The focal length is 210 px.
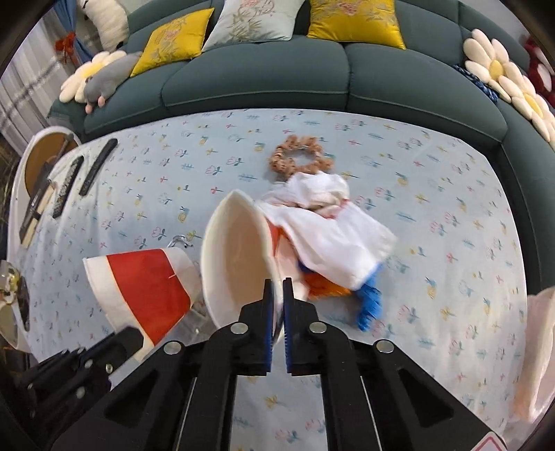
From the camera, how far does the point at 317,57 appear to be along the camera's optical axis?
53.7 cm

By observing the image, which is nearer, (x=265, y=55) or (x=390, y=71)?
(x=390, y=71)

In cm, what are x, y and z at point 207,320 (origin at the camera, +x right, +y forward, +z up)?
(-6.9, 18.8, -8.3)

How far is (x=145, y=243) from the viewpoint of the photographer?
0.767 feet

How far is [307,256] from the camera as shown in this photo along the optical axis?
0.16 meters

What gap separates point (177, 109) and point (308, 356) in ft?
2.96

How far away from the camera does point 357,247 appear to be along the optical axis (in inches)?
5.87

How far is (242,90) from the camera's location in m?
0.59

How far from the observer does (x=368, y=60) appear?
1.687 ft

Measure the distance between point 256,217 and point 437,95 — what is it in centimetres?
77.0

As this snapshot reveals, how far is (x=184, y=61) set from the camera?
0.69 meters

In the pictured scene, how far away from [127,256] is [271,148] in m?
0.22

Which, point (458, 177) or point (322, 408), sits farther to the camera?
point (458, 177)

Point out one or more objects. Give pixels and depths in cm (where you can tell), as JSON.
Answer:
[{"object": "green sofa", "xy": [259, 79], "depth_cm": 56.6}, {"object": "brown scrunchie", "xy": [298, 156], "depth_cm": 26.0}, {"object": "white tissue", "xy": [326, 222], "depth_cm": 16.3}, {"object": "pale plastic bag", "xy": [541, 347]}, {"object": "blue scrap", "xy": [369, 307], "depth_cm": 16.4}]

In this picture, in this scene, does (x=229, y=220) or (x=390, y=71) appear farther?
(x=390, y=71)

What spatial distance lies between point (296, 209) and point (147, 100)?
2.992 feet

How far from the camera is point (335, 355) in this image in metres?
0.06

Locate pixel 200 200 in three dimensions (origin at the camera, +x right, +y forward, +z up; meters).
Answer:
(-0.096, 0.251, 0.040)
